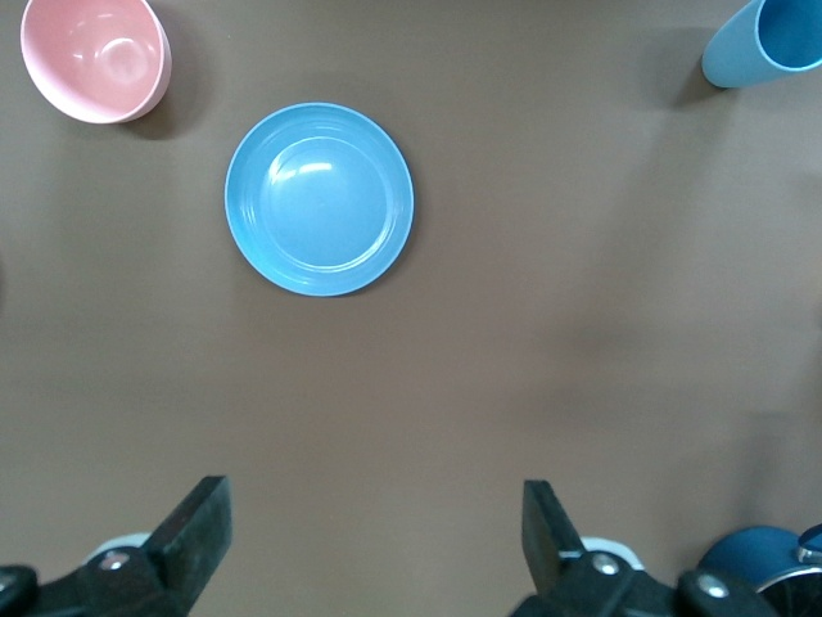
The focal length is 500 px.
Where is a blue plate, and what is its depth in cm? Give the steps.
Pixel: (317, 183)
Opposite edges: (319, 103), (319, 295)
Span in the image = 295 - 103 = 192 px
True span: about 19.9 cm
Depth = focal length * true span / span in the image = 500 * 19.9 / 192 = 51.8 cm
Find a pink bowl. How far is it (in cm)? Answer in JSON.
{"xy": [95, 54], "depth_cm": 51.0}
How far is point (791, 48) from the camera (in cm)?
46.1
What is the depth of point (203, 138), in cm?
53.3
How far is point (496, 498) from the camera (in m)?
0.60
